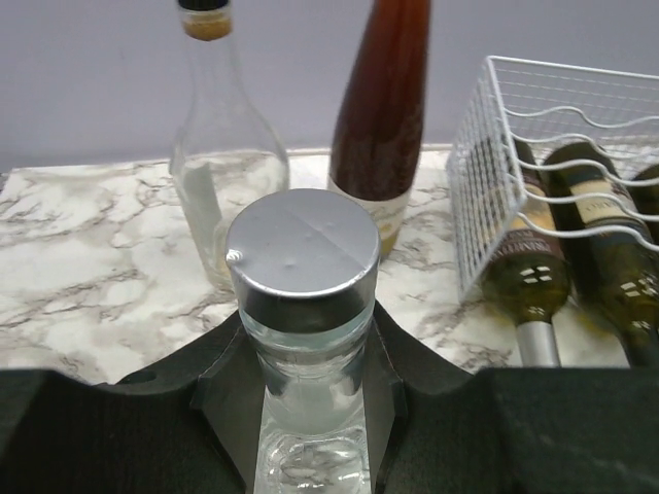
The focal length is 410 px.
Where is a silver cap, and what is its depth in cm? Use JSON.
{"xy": [303, 246], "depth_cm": 10.1}
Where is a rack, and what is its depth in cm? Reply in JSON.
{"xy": [546, 105], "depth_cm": 41.4}
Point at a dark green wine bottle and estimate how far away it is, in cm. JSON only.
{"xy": [614, 270], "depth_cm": 34.9}
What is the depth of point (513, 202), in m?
0.300
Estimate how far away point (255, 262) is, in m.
0.096
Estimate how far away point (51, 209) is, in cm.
43.9
